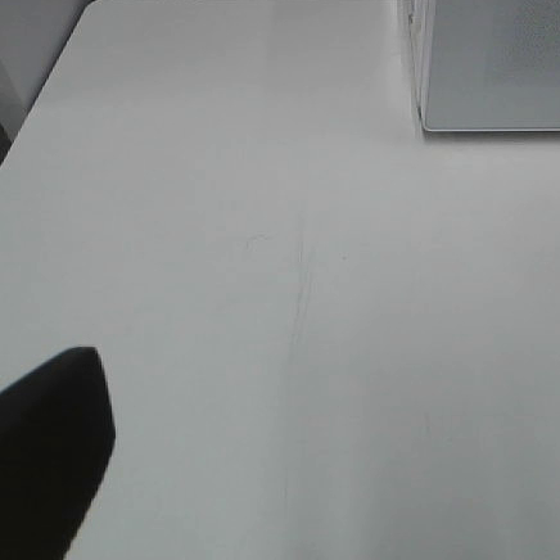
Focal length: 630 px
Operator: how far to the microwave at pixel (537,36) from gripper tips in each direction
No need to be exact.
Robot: right 13 cm; up 4 cm; forward 38 cm
